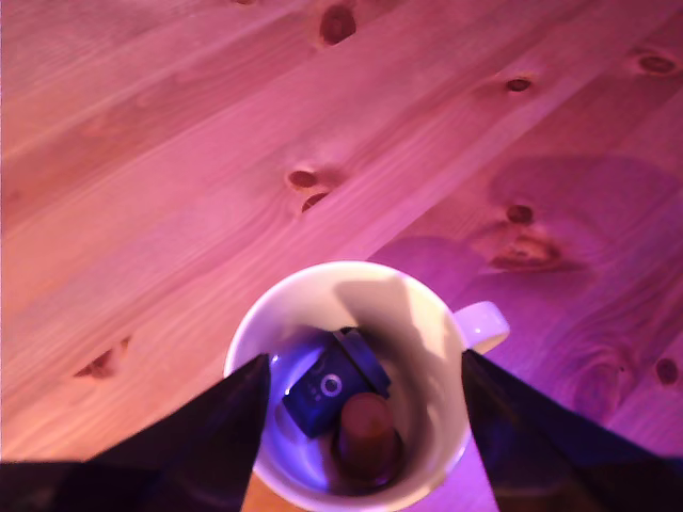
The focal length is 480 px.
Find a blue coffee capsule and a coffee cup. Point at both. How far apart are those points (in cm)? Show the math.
Blue coffee capsule: pixel (347, 370), depth ≈ 20.1 cm
Coffee cup: pixel (418, 340), depth ≈ 18.4 cm
Gap across the image ≈ 3.1 cm
Depth gap = 20.1 - 18.4 = 1.7 cm
Straight-line distance = √(gap across the image² + depth gap²) = √(3.1² + 1.7²) = 3.5 cm
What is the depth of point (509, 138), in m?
0.309
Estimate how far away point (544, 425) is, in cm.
8.6
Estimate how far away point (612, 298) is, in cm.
26.1
